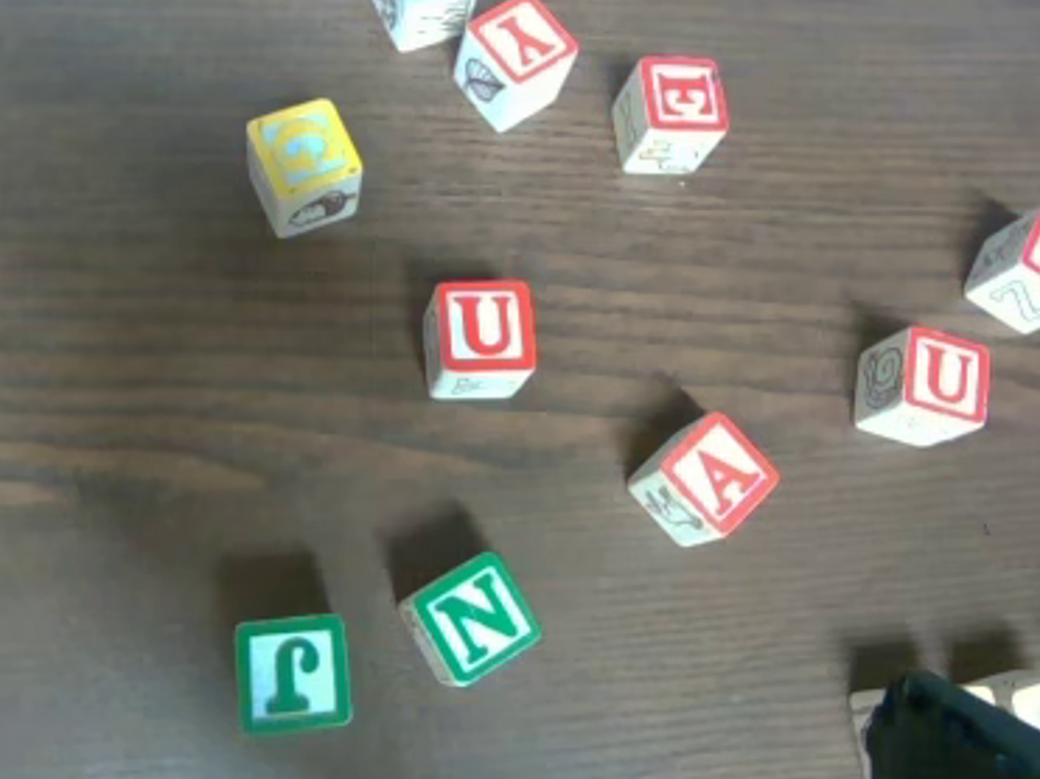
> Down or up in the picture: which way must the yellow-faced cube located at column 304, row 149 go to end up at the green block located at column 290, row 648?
down
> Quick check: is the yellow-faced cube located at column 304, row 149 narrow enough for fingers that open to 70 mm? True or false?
true
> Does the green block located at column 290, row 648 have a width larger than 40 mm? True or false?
false
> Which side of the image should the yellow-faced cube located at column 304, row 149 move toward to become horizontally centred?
right
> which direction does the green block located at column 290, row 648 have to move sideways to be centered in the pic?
right
